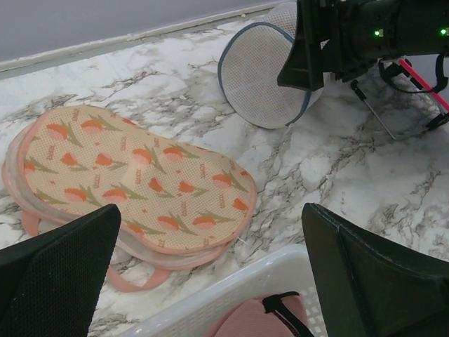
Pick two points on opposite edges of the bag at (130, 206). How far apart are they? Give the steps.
Actual size ~ 30.2 cm
Endpoints: (5, 158), (228, 245)
Size in pixels = sqrt((228 - 5)**2 + (245 - 158)**2) = 239 px
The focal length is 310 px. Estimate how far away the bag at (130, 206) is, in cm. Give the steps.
Depth = focal length * actual size / size in pixels = 310 * 30.2 / 239 = 39.2 cm
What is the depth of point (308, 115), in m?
0.57
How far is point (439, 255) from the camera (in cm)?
48.3
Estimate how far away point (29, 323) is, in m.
0.08
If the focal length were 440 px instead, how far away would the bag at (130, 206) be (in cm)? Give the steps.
Depth = focal length * actual size / size in pixels = 440 * 30.2 / 239 = 55.6 cm
